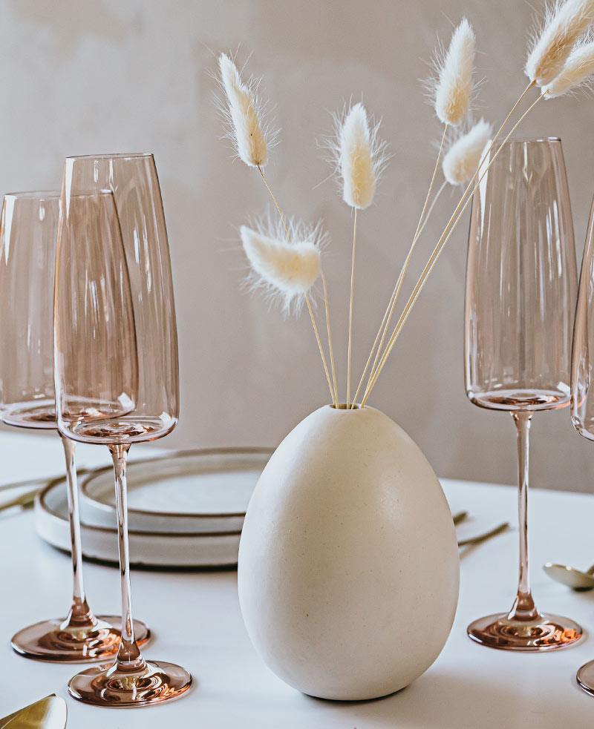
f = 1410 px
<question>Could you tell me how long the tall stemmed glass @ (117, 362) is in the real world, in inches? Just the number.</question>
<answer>9.7</answer>
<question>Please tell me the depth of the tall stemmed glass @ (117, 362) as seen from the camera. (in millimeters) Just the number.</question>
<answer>635</answer>
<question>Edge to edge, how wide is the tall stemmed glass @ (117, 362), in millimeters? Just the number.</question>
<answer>54</answer>
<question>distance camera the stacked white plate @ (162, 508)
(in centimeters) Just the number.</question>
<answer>85.0</answer>
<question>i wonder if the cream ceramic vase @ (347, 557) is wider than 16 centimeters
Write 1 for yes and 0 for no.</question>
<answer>0</answer>
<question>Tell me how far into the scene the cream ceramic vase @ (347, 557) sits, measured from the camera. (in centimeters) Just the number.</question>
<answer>59.9</answer>
